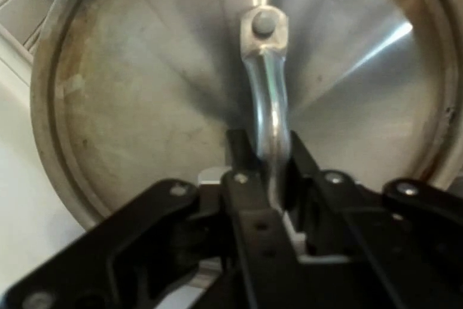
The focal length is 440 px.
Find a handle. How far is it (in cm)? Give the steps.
Position in the image: (267, 82)
Edge pixels: (263, 5), (267, 175)
Apparent span = √((267 − 263)² + (175 − 5)²) = 170 px
True span ≈ 6.2 cm
Distance = focal length × true span / apparent span = 440 × 6.2 / 170 = 16.0 cm
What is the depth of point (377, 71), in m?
0.181
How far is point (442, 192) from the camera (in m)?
0.120
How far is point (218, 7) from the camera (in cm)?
16.9
